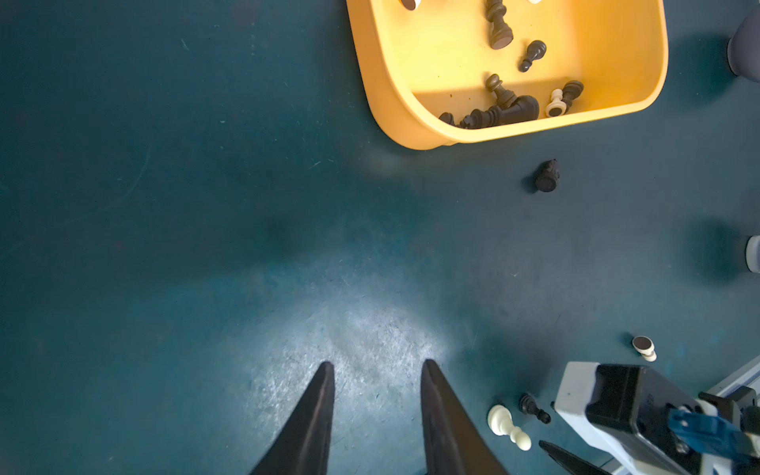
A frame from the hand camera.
Question for the scene: gripper goes 9 cm ahead in its facing direction — is the shallow yellow-orange plastic tub at (428, 60) still beyond it? Return JSON.
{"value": true}

Is the white pawn at (500, 416) still farther away than 3 cm along the line the tool tip is pointing? Return JSON.
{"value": true}

In the wrist-mounted camera's picture, how far above or below the tool's aim does the shallow yellow-orange plastic tub at (428, 60) appear, in centimeters? Return JSON. Positive means up.
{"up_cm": 10.6}

Where does the white pawn at (500, 416) sit, left or right, with respect to the gripper? Return JSON.
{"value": "right"}

My fingers vs the shallow yellow-orange plastic tub at (428, 60): how far apart, left to right, in centimeters? Return JSON. Positive means left.
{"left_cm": -4.0}

